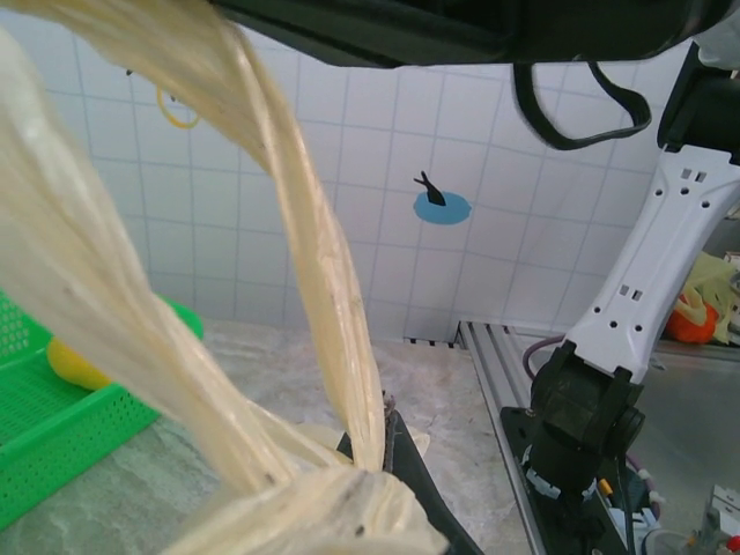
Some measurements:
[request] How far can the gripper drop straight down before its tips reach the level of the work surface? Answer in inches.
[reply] The tool tip's height over the work surface is 11.3 inches.
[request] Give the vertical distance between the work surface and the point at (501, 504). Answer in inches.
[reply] Measured up from the work surface, the point at (501, 504) is at 0.0 inches.
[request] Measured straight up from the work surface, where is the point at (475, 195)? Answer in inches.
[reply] The point at (475, 195) is 8.2 inches above the work surface.
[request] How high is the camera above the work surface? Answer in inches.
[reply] The camera is 14.0 inches above the work surface.
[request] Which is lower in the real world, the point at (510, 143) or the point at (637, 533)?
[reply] Of the point at (510, 143) and the point at (637, 533), the point at (637, 533) is lower.
